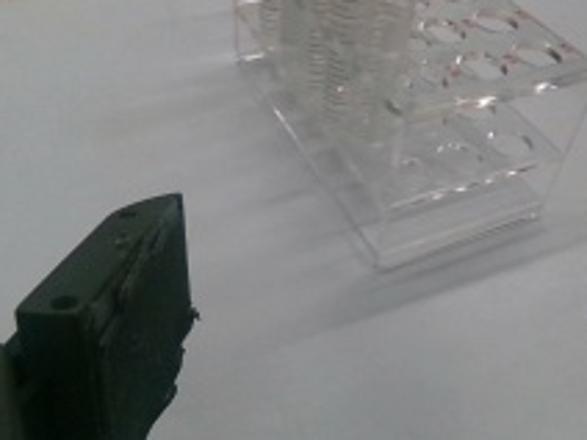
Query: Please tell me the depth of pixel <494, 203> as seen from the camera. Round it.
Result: Looks like 23 centimetres.
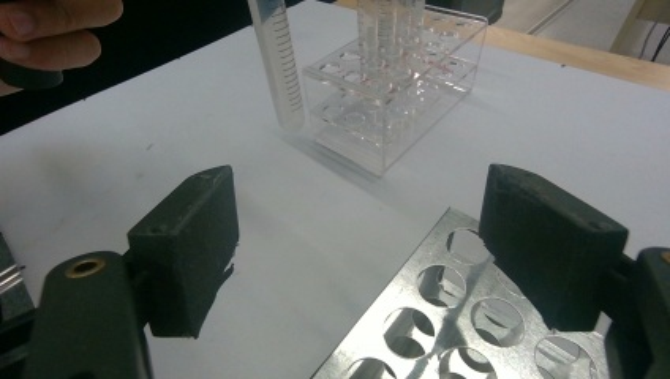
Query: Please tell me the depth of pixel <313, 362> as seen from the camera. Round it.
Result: Looks like 19 centimetres.
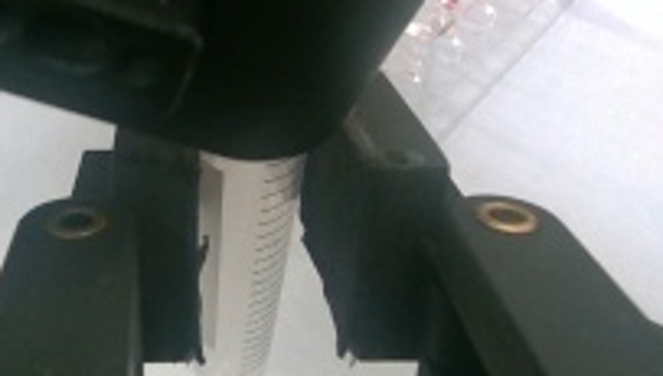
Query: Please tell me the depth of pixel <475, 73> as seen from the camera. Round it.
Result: Looks like 29 centimetres.
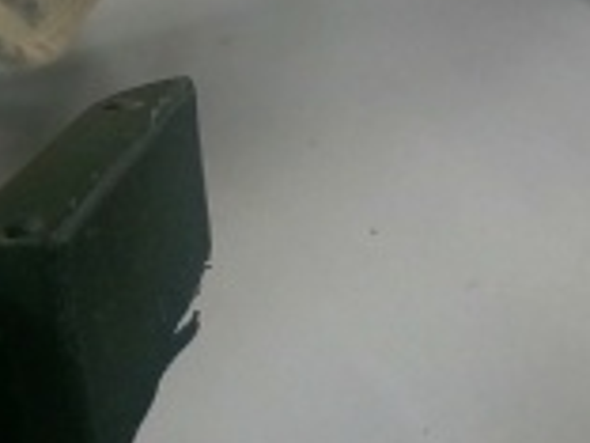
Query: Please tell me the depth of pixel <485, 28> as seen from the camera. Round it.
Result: Looks like 30 centimetres.
